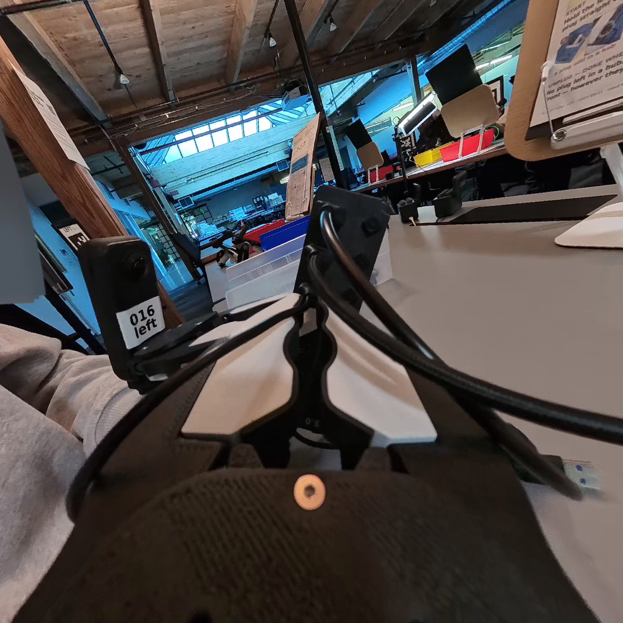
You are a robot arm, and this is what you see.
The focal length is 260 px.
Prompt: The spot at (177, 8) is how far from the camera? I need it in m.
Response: 3.32m

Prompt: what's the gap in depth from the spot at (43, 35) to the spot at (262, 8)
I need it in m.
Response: 1.12m

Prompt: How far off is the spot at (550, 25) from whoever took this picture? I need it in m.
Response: 0.30m

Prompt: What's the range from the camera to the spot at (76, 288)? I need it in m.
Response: 4.51m

